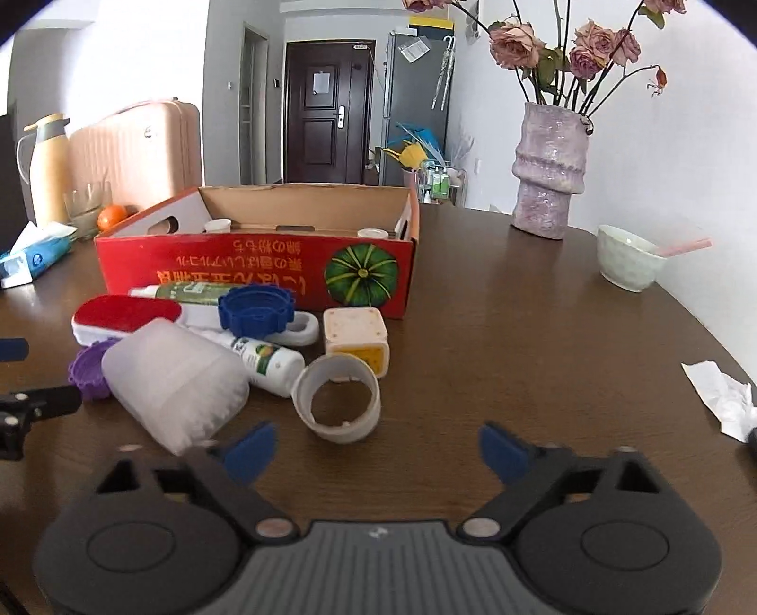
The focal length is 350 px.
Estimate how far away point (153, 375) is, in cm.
16.6
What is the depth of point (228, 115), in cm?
258.1
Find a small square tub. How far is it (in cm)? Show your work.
Location: (355, 338)
Opposite edges: (324, 344), (387, 342)
Span in the image = sqrt((387 - 324)^2 + (344 - 342)^2) = 63 px
True span: about 3.9 cm
Distance from the camera = focal length * true span / span in the image = 350 * 3.9 / 63 = 21.7 cm
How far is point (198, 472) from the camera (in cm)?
7.2
